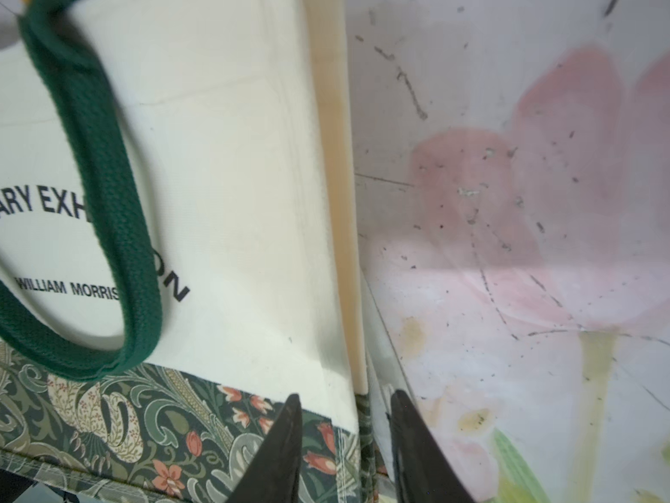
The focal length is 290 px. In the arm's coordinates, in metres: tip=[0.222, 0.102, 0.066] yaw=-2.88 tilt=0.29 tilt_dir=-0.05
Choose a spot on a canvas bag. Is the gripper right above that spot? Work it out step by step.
Canvas bag: at (222, 140)
Where the gripper would land: (375, 312)
Error right in the picture ≈ -0.041 m
Error up in the picture ≈ 0.077 m
Picture right, in the arm's axes = (cos(yaw), sin(yaw)) = (cos(-2.88), sin(-2.88)) = (-0.966, -0.259)
Picture up, in the arm's axes = (-sin(yaw), cos(yaw)) = (0.259, -0.966)
Move = error right × picture right + error up × picture up = -0.041 × (-0.966, -0.259) + 0.077 × (0.259, -0.966) = (0.060, -0.064) m
New position = tip + move = (0.222, 0.102) + (0.060, -0.064) = (0.282, 0.038) m
Length of the move = √(0.060² + (-0.064)²) = 0.088 m
Lined up (within 0.02 m)? 0.088 ≥ 0.02, so no
